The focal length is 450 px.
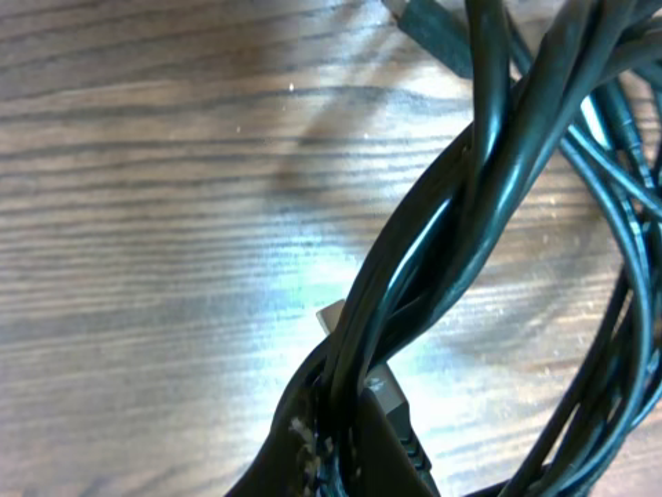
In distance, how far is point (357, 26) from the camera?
121 millimetres

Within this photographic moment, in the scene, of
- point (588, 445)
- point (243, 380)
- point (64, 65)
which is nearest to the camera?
point (64, 65)

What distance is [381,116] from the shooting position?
0.13 meters

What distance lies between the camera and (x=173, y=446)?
0.20 m

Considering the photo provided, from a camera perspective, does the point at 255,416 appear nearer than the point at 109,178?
No

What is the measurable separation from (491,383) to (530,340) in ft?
0.09

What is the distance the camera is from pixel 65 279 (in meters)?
0.15

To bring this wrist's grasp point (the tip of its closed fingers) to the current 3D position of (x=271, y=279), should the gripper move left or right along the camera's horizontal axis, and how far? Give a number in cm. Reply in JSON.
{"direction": "left", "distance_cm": 2.3}

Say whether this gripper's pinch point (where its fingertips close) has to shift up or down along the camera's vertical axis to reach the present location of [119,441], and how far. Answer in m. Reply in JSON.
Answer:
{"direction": "down", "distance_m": 0.049}

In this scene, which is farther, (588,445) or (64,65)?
(588,445)

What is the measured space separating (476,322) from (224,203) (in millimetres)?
109

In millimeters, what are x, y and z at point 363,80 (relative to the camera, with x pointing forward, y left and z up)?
(128, -9, 48)

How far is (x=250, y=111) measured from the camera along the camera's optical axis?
5.09 inches

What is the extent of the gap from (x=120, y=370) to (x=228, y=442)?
6.0 centimetres

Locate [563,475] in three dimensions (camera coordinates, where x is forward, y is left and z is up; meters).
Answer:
(0.140, -0.075, -0.073)

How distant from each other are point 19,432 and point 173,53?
0.17 metres

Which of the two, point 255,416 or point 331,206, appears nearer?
point 331,206

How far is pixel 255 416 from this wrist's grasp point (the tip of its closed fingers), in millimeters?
112

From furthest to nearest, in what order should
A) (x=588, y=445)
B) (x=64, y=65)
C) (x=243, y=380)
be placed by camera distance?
(x=243, y=380), (x=588, y=445), (x=64, y=65)

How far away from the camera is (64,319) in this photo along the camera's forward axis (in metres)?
0.16

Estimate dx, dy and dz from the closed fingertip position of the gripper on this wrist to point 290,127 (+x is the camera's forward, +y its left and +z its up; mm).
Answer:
(37, 14, 70)

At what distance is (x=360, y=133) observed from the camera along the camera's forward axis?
0.14 meters

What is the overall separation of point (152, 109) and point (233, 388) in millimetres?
113

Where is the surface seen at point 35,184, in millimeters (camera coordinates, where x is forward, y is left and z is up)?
(134, 88, 19)

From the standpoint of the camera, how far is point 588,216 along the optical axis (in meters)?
0.16

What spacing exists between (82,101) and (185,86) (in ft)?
0.09

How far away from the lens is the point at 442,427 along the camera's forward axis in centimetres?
21.2
